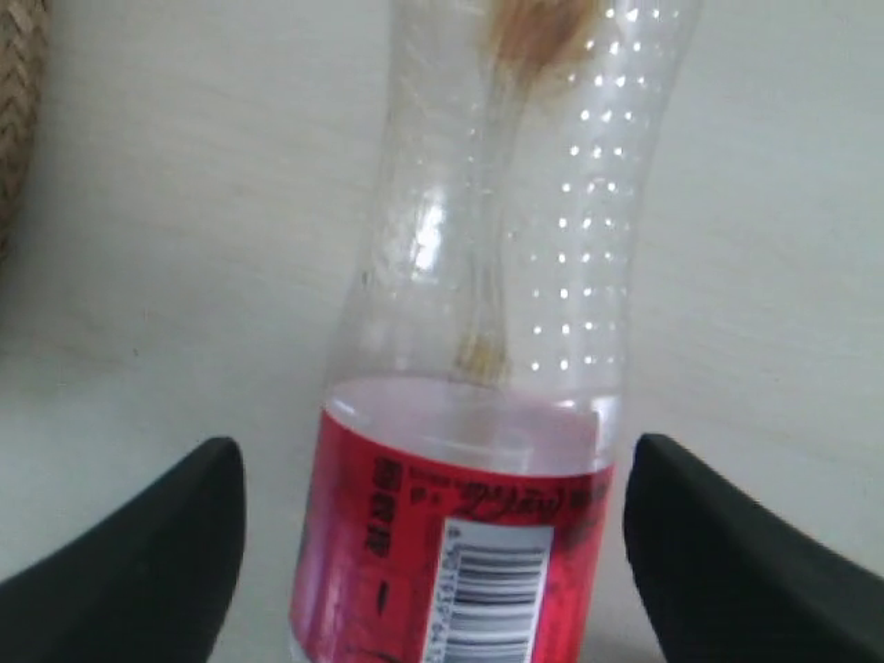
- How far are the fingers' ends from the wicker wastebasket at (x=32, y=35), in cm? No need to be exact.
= 15
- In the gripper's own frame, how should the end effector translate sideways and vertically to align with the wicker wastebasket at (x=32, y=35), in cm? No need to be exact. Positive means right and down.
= -10, -7
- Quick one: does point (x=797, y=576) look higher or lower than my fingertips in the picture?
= lower
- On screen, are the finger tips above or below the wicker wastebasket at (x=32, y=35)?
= below
